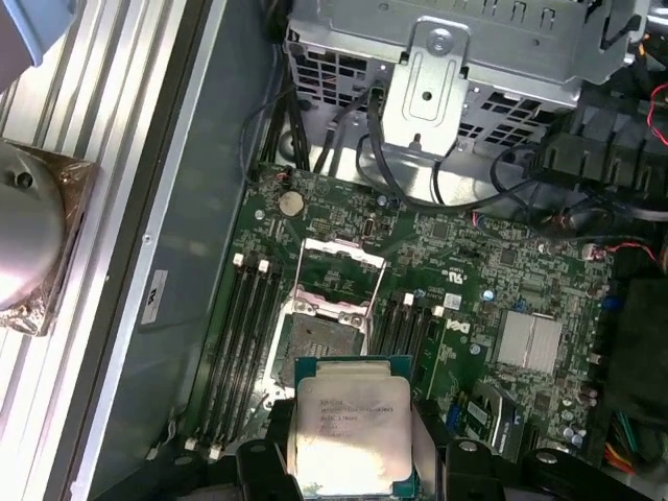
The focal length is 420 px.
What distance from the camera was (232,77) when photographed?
252 mm

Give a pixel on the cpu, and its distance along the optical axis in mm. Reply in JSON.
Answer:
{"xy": [350, 432], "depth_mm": 151}

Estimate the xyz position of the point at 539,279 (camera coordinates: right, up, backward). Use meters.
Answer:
(0.167, -0.019, -0.332)

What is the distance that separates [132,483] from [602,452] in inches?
13.14

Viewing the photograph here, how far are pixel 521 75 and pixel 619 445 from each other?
10.50 inches

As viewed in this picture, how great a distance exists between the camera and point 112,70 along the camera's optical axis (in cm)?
37.6

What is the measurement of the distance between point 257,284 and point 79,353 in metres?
0.174

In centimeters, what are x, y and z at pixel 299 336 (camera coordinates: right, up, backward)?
(-2.6, -6.5, -32.9)

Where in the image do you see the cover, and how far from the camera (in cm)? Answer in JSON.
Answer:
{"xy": [339, 247], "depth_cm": 29.0}

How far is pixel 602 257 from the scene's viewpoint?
1.088 ft

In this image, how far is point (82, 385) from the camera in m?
0.184

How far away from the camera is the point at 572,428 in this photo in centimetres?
32.3

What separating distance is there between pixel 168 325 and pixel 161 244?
80 mm

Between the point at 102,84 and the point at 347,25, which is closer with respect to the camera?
the point at 347,25

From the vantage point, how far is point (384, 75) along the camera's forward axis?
0.924 ft

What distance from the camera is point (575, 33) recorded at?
10.29 inches

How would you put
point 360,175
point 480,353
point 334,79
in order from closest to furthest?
1. point 334,79
2. point 480,353
3. point 360,175

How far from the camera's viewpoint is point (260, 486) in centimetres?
9.3

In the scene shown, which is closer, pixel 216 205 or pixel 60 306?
pixel 216 205
